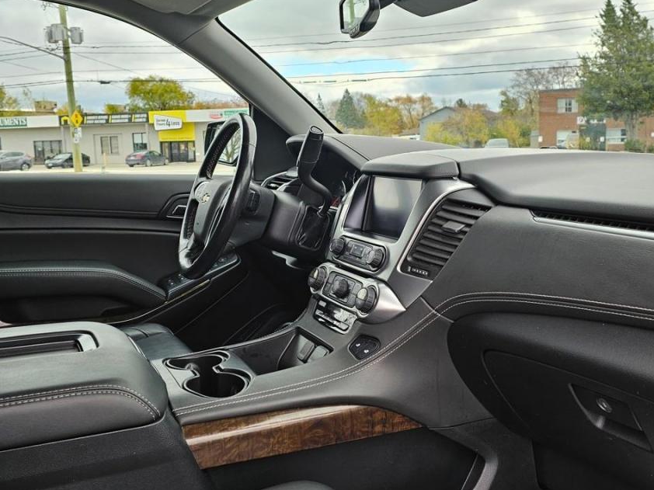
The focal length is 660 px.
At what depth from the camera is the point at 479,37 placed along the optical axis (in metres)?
2.13

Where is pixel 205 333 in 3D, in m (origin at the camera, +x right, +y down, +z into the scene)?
(-0.48, 0.35, 2.73)

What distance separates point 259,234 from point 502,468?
102 centimetres

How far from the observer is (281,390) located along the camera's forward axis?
5.00 ft

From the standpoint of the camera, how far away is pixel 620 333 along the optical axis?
1.13m

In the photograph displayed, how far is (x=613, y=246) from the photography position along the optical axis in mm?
1133

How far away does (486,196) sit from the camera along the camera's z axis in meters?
1.46

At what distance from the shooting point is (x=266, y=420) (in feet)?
4.78

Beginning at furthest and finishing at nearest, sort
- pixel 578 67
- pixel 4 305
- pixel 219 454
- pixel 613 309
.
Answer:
pixel 4 305 → pixel 578 67 → pixel 219 454 → pixel 613 309

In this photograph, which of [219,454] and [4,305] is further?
[4,305]

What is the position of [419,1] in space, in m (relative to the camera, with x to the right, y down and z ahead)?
(0.30, -0.80, 2.12)

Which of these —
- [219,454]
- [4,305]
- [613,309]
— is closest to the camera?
[613,309]

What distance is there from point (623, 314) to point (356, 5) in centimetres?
153

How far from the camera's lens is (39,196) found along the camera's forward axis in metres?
2.83

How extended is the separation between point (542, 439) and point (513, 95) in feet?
3.24

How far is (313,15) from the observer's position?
2.58 metres

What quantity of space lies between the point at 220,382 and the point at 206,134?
131cm

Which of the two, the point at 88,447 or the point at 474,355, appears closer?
the point at 88,447

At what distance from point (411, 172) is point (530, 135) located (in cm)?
42

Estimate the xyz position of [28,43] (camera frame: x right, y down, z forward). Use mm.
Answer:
(-1222, -832, 2769)

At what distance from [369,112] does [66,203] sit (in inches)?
52.8

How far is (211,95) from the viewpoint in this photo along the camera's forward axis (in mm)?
2807

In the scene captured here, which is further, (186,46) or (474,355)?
(186,46)
